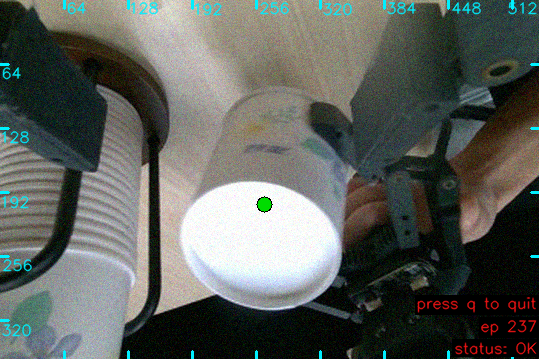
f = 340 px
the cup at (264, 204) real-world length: 4 inches
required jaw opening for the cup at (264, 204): 2 inches
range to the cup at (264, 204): 4 inches
